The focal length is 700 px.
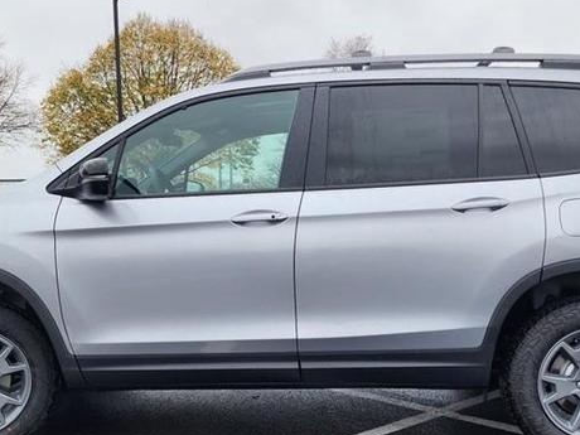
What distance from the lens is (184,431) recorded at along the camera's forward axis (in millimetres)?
4034

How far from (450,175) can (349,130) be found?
0.56m

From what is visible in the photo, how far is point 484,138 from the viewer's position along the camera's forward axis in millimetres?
3562

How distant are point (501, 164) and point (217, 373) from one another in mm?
1767

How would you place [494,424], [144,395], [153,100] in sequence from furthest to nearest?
[153,100]
[144,395]
[494,424]

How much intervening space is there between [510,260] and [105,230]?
2.00 metres

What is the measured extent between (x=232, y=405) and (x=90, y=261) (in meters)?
1.60

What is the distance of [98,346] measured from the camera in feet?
11.5

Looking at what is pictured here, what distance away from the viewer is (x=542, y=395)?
11.0 ft

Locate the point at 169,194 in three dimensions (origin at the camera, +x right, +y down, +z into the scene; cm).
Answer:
(-61, -11, 361)

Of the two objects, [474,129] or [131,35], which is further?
[131,35]

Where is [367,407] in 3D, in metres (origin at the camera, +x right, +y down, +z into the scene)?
(0.51, 1.25, 4.47)

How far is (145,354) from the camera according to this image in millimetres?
3490

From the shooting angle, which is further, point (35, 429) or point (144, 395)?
point (144, 395)

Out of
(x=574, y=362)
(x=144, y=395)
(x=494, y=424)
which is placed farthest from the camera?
(x=144, y=395)

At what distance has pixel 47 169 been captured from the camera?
3.82 metres

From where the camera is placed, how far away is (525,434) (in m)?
3.45

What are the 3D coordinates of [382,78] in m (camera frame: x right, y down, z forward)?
(0.49, -0.71, 3.71)

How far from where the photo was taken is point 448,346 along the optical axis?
11.1 ft

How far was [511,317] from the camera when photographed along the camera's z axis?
3500 millimetres

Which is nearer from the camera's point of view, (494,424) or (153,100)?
(494,424)

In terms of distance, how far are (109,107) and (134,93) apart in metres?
1.25

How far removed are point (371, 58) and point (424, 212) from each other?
96 centimetres
